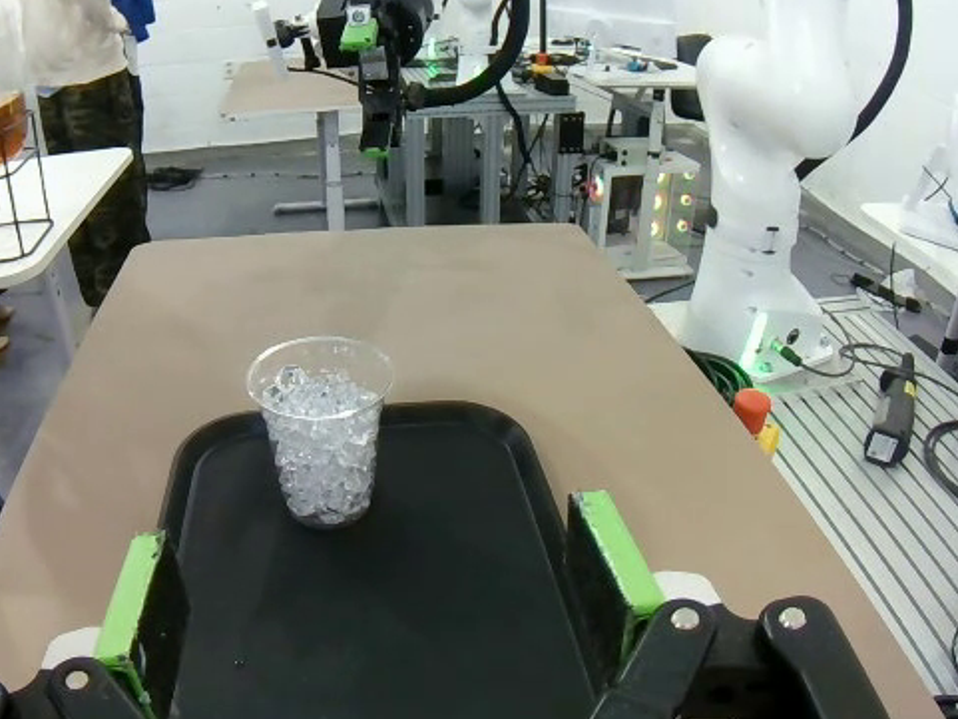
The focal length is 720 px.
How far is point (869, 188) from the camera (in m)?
2.95
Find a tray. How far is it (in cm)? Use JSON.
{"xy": [403, 634], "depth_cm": 39.3}
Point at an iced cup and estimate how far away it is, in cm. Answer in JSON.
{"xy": [317, 389], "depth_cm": 45.3}
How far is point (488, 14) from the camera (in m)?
2.42
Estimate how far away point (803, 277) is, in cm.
299.4
